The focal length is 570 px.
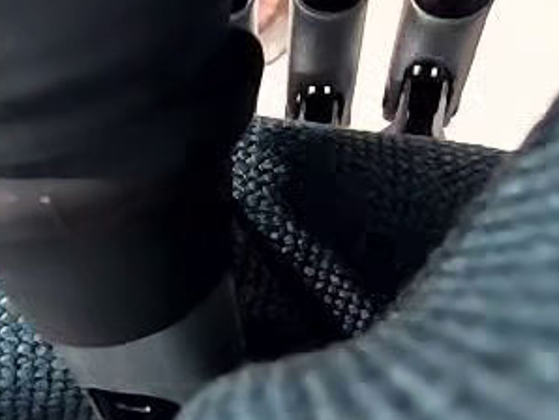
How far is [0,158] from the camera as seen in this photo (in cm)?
6.0

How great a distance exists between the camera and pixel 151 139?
0.06 meters

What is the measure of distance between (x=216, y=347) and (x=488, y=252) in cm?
3.9

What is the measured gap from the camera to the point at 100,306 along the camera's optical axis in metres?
0.07

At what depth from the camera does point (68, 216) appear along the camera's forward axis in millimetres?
65

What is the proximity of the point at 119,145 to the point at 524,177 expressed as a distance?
42mm

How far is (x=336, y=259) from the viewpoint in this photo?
0.09 meters

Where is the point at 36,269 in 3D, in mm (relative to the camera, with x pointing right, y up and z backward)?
(-30, -7, -69)

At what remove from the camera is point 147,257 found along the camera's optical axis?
7.2cm

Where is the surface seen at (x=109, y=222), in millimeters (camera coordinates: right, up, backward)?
(-21, -1, -68)

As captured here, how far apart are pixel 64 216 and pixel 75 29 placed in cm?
2.4

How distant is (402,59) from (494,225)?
108 mm

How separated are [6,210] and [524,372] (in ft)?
0.18

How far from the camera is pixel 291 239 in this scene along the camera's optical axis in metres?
0.09

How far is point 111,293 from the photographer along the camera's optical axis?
0.07m

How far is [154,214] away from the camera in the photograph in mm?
70

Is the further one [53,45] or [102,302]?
[102,302]

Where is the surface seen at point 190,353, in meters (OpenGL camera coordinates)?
(-0.012, -0.020, -0.076)

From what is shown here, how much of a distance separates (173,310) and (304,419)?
0.097ft
